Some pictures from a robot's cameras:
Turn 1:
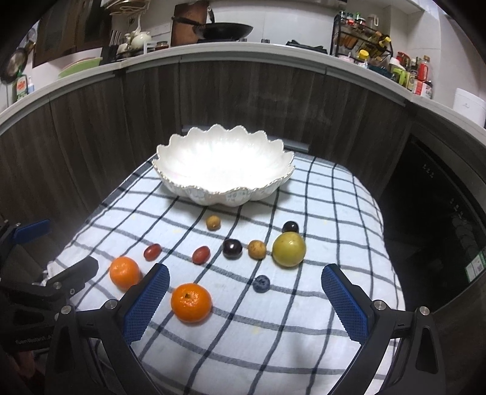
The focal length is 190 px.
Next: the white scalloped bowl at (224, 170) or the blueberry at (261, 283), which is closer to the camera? The blueberry.
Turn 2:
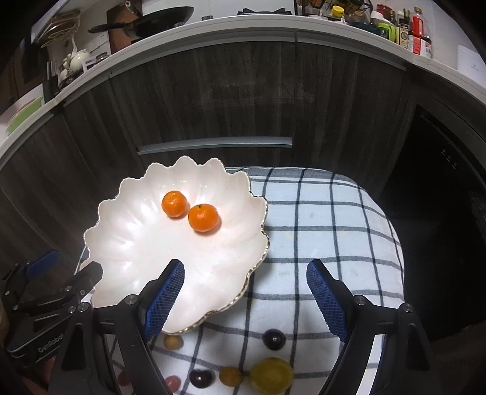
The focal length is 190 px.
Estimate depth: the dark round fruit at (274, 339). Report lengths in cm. 16.8 centimeters.
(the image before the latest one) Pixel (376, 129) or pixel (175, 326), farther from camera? Pixel (376, 129).
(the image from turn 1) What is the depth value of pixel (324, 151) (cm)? 70.9 centimeters.
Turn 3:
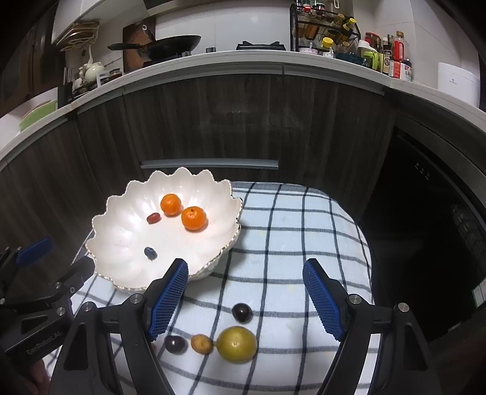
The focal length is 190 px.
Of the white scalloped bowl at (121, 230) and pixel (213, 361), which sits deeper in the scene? The white scalloped bowl at (121, 230).
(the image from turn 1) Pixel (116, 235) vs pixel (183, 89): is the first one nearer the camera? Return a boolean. True
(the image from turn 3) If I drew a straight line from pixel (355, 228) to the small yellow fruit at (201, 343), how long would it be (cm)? 34.0 centimeters.
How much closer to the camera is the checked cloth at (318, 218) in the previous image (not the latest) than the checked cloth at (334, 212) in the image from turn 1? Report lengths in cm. 5.2 centimeters.
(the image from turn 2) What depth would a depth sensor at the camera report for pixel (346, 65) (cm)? 33.8 centimeters.
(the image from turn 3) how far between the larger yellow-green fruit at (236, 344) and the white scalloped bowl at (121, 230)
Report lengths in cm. 30.4 centimeters.
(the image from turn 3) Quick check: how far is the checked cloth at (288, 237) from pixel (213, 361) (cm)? 23.8 centimeters.
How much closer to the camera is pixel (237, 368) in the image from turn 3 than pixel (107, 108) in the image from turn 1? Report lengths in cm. 48.1 centimeters.
